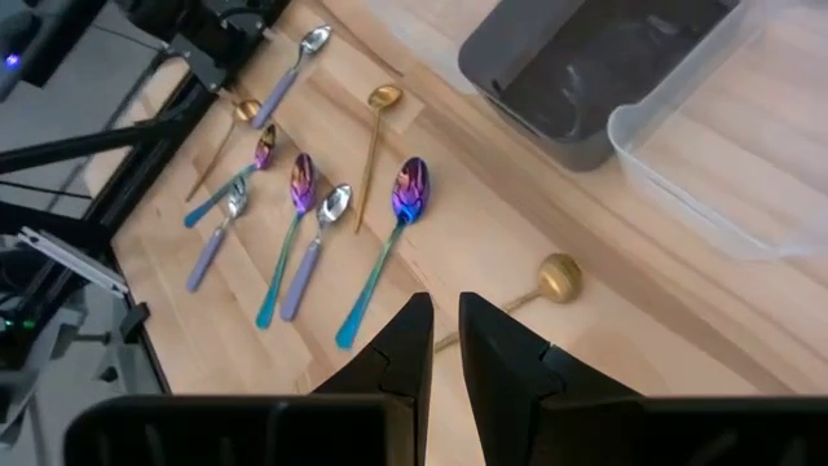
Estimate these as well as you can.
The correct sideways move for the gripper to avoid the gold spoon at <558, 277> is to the left.
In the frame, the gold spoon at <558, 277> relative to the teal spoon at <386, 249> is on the right.
